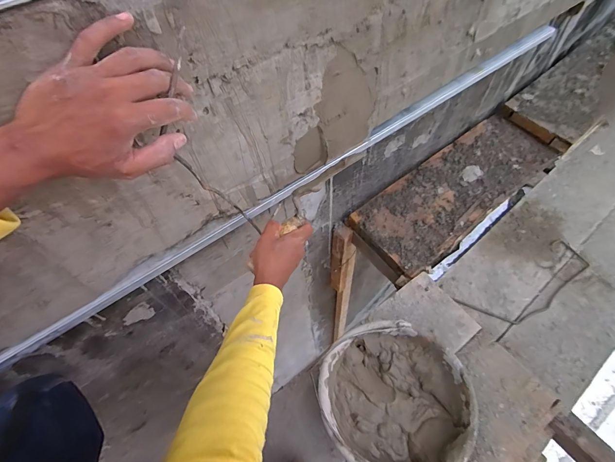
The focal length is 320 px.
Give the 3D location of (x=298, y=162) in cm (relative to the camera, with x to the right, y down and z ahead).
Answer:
(-1.6, -13.0, 61.5)

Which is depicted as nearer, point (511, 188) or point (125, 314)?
point (125, 314)

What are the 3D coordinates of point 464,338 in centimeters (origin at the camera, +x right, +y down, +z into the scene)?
(35.2, 24.2, 72.9)

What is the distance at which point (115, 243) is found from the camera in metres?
0.487

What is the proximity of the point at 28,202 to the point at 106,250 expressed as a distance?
13.1 cm

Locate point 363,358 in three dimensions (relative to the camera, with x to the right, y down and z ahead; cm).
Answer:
(11.0, 24.9, 63.7)

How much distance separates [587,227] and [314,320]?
3.754 feet

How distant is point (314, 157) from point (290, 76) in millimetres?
181

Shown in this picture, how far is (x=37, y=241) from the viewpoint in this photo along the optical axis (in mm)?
408

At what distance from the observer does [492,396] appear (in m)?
0.666

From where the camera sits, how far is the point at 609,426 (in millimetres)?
1851

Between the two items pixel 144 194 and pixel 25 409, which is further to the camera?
pixel 25 409

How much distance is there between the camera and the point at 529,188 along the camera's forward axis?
1002mm

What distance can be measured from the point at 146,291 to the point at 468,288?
0.774 m

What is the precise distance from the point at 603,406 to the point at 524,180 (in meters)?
1.784

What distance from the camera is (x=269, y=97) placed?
1.572ft

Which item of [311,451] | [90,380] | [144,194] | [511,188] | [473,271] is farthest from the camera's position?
[511,188]

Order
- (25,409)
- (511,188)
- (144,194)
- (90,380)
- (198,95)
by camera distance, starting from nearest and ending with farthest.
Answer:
(198,95) → (144,194) → (25,409) → (90,380) → (511,188)

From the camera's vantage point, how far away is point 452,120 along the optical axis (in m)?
1.020

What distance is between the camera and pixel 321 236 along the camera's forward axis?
39.83 inches

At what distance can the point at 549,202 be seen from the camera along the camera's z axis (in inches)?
38.06

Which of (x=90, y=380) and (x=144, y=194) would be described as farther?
(x=90, y=380)

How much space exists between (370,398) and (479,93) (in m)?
0.941
